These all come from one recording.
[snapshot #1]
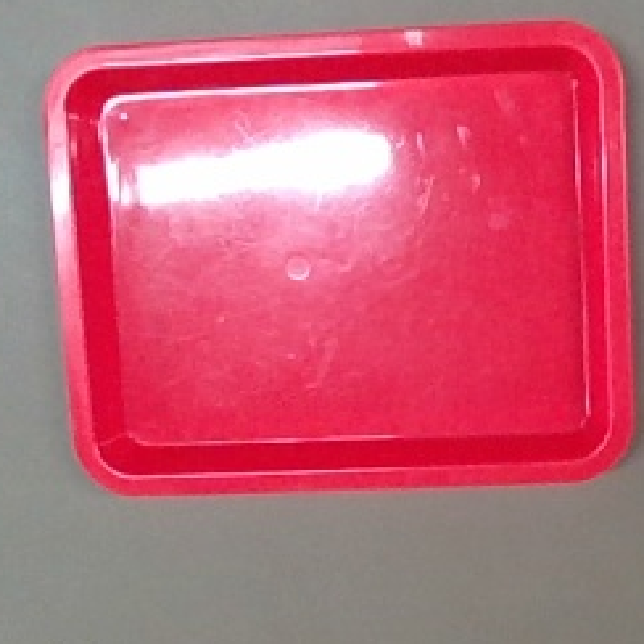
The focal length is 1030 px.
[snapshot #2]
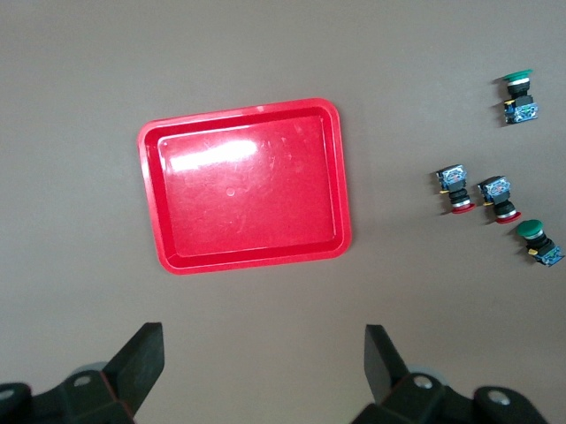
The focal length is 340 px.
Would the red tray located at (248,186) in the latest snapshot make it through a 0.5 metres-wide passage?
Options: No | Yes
Yes
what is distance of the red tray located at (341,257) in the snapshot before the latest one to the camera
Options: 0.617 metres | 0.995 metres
0.617 metres
